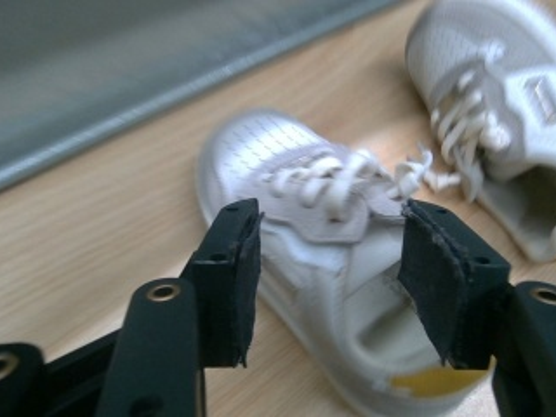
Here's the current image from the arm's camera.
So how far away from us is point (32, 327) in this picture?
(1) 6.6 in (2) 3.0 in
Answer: 1
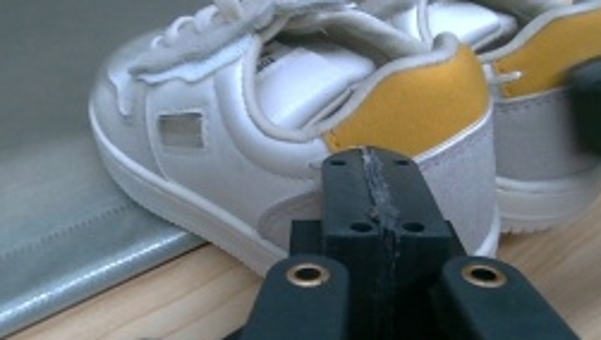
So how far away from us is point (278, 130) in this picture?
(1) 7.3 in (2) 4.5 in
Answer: 2
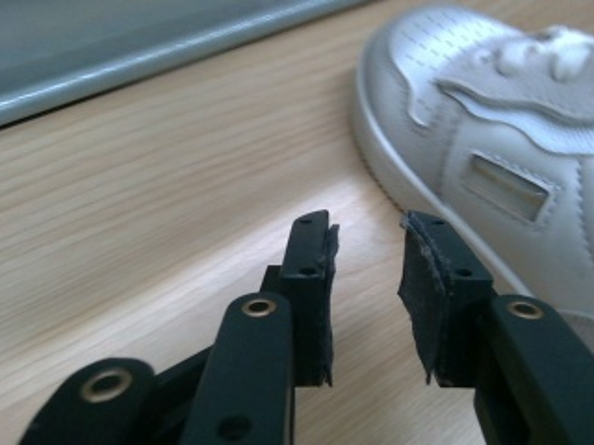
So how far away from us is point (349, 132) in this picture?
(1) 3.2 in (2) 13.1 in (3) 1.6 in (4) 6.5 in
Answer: 4
